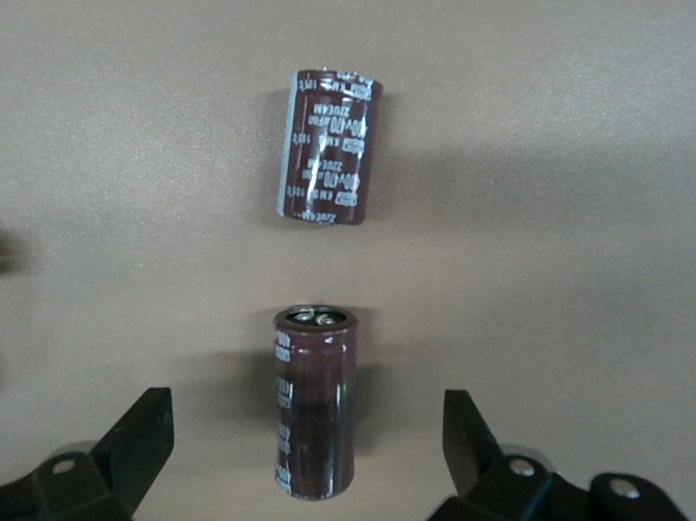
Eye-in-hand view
[request] With depth held fixed, what translation aligns the gripper with the brown cylindrical capacitor near (315, 336), in m?
[reply] 0.003m to the right / 0.032m up
[request] How far off is the brown cylindrical capacitor near (315, 336) from whoever took this picture, in m?
[reply] roughly 0.151m
